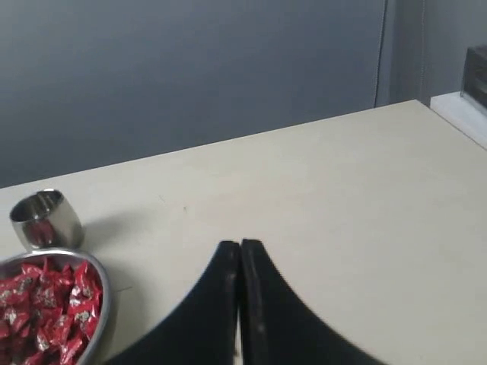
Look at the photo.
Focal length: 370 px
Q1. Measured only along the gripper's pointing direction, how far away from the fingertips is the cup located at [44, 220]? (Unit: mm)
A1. About 321 millimeters

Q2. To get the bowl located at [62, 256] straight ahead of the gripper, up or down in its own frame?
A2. Down

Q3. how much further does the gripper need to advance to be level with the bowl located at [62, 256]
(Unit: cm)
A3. About 30.3 centimeters

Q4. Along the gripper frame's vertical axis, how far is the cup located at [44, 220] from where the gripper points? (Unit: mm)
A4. 157 millimeters down

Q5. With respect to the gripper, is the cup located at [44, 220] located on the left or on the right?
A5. Left

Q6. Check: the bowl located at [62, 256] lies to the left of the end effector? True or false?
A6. True

